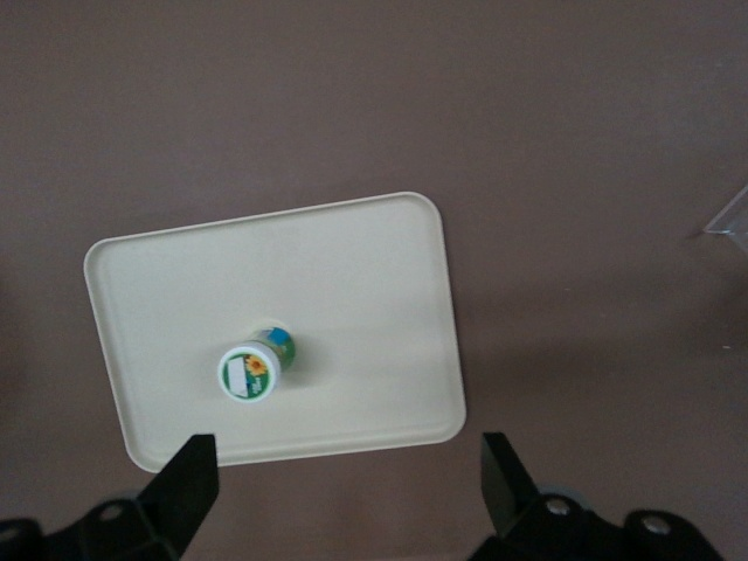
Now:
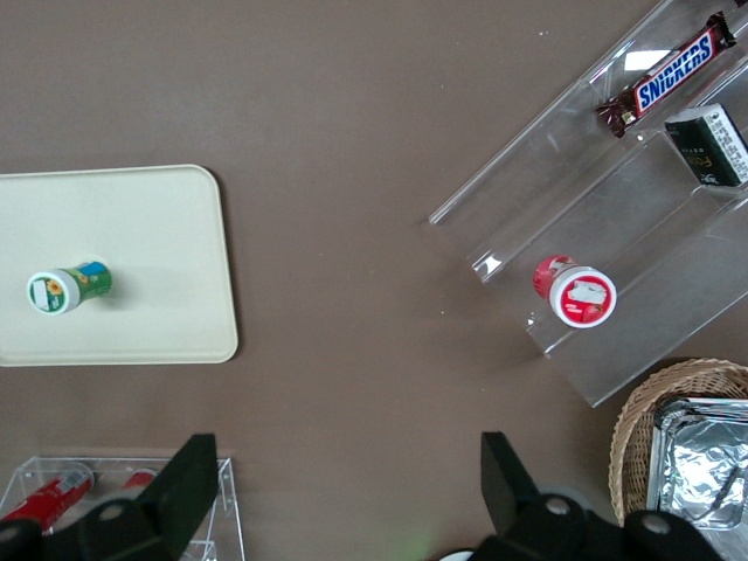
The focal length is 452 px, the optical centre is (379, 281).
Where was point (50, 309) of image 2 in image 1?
[250, 394]
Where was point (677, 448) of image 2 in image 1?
out of view
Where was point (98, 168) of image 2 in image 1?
[280, 210]
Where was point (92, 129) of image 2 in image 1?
[273, 162]
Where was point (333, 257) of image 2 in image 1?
[584, 291]
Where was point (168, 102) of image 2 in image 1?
[370, 120]
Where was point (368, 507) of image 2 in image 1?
out of view
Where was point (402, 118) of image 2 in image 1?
[667, 111]
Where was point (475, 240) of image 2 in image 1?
out of view
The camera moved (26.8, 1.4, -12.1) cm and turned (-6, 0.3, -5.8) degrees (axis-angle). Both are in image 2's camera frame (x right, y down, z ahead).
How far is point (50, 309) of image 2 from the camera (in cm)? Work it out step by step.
Same point in image 1: (250, 394)
Lens distortion: small
Without the rotation = (250, 394) rotated by (6, -0.3, 5.8) degrees = (242, 332)
Disparity in x = 242 - 50 = 192 px
Pixels from centre = 242 - 379 = -137 px
Depth = (focal length · move right - pixels from centre · move ahead) / disparity = (452 · 26.8 - (-137) · (-12.1)) / 192 = (12113.6 - 1657.7) / 192 = 10455.9 / 192 = 54.5 cm
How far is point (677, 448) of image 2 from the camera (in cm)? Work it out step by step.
Same point in image 1: out of view, so can't triangulate
Depth by eye ≈ 53.6 cm
